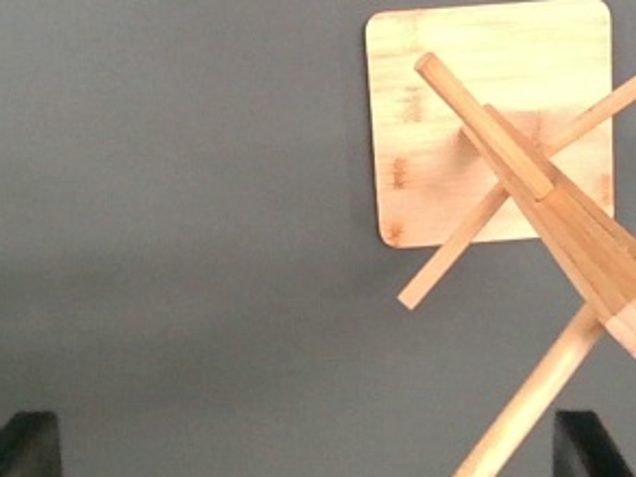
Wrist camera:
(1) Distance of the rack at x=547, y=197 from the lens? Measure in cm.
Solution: 33.9 cm.
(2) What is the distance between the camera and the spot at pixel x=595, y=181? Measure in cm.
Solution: 56.2 cm.
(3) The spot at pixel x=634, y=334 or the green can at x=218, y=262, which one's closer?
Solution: Green can not found.
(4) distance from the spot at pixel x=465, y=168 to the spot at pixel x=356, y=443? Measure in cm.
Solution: 22.1 cm.
